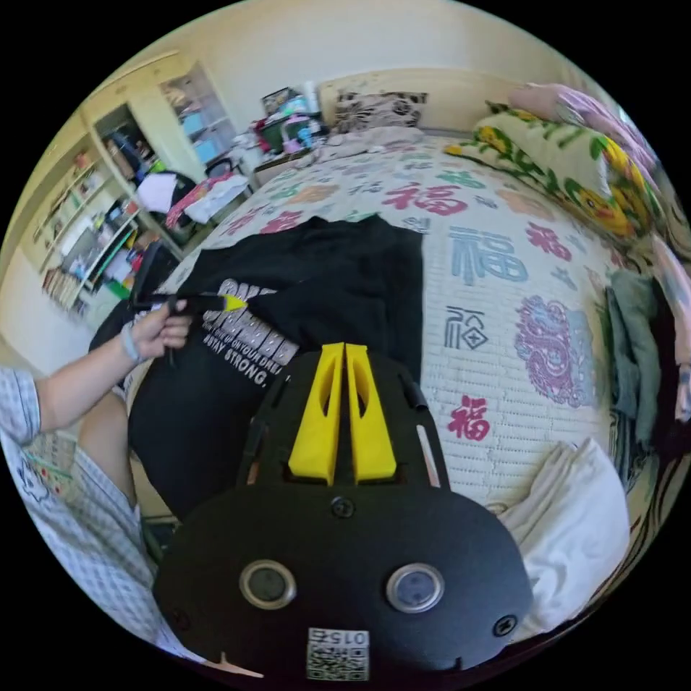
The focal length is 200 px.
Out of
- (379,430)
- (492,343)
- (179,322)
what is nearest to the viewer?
(379,430)

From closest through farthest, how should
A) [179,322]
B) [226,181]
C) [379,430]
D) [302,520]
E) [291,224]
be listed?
[302,520], [379,430], [179,322], [291,224], [226,181]

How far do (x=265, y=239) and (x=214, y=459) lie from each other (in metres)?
0.458

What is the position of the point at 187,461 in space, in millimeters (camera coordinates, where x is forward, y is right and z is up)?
(218, -238, -172)

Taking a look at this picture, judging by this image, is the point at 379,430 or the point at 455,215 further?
the point at 455,215

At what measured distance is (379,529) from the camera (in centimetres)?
3.8

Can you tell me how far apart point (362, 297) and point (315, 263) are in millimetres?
121

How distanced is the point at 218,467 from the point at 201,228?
246.7cm

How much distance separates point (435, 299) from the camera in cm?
24.1

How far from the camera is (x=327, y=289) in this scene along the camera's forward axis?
0.894 feet

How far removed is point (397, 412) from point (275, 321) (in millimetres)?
230

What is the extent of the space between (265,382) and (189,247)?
236.7cm

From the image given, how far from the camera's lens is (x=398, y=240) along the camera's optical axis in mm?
303

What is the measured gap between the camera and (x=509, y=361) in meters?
0.182

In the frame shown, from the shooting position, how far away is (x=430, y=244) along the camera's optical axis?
29.2 cm

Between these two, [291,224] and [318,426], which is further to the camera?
[291,224]

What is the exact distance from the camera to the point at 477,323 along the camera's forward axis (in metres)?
0.211

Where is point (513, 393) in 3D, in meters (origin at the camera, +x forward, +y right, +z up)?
(0.166, 0.175, -0.049)

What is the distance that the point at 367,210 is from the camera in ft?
1.274

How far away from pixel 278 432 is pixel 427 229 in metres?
0.383

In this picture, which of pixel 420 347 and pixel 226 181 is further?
pixel 226 181

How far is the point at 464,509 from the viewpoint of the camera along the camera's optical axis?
40 mm

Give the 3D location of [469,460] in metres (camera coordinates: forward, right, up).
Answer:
(0.151, 0.116, -0.107)
